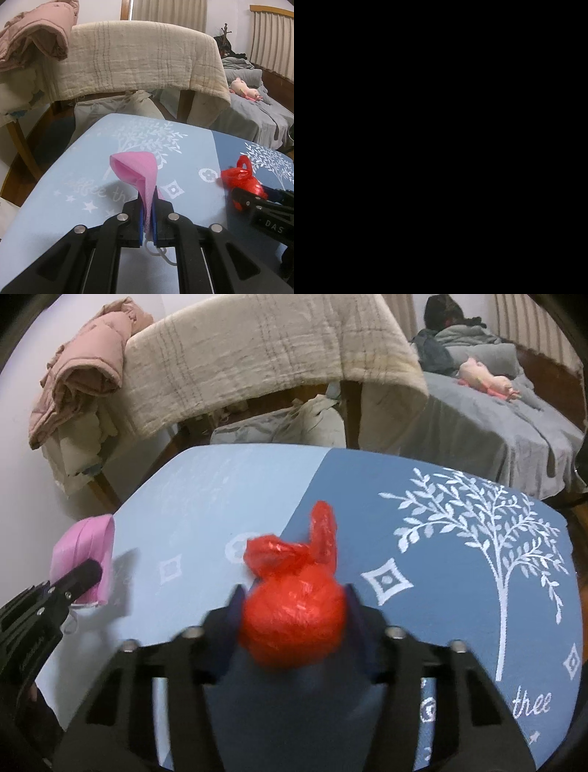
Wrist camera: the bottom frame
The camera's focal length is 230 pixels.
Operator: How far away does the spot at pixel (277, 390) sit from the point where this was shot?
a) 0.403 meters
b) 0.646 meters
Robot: a) 0.403 meters
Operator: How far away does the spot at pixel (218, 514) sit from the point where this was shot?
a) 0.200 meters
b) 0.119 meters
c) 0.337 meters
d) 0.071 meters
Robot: a) 0.200 meters
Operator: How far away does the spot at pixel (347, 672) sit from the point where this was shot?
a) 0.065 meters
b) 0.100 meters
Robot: b) 0.100 meters
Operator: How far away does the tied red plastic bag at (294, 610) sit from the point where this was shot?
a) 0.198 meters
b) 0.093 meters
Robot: b) 0.093 meters
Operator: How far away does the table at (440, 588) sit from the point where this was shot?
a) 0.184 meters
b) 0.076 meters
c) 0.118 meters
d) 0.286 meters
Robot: c) 0.118 meters
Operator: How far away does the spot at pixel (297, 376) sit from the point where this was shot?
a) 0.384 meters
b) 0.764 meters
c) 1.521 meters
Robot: a) 0.384 meters
